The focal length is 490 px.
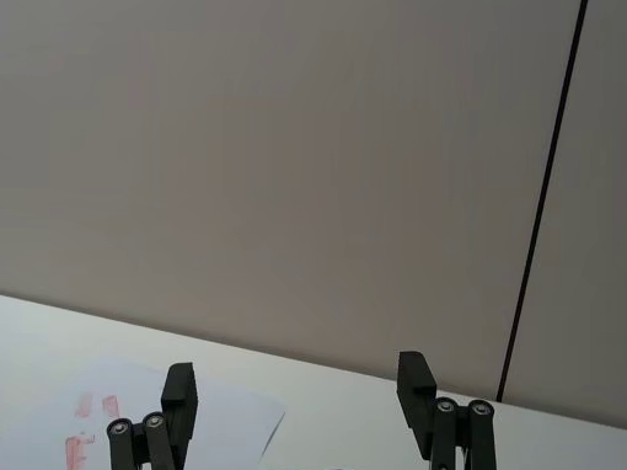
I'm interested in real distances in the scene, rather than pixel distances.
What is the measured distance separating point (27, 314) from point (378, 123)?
0.43 meters

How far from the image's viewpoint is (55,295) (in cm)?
57.1

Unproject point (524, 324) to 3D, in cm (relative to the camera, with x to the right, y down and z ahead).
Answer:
(19.4, 8.3, 45.3)

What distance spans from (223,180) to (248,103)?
7.9 cm

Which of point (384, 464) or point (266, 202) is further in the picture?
point (266, 202)

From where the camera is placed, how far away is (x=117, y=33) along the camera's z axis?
1.542 feet

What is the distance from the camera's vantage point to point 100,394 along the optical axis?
41.8cm

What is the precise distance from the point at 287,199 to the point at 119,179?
18.7 centimetres

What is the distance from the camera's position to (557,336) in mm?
448

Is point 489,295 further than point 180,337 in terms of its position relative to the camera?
No

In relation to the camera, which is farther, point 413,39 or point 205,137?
point 205,137

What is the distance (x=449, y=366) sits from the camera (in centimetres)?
47.9

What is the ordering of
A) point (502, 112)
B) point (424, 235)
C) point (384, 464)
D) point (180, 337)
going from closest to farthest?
point (384, 464) < point (502, 112) < point (424, 235) < point (180, 337)

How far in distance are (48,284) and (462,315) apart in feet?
1.56

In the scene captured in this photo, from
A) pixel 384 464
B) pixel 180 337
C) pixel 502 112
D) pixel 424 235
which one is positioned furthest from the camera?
pixel 180 337

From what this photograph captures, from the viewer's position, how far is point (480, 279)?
45.1 cm

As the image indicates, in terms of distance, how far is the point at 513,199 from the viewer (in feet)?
1.40

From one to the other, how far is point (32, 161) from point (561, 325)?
0.57 metres

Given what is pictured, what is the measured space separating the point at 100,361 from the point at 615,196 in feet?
1.59

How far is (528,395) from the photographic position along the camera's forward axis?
468 mm

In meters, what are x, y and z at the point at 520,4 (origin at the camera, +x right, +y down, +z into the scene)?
(0.162, -0.181, 0.390)

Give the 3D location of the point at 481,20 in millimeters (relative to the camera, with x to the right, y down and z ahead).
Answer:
(135, -173, 399)

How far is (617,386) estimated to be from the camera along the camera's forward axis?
0.45 metres
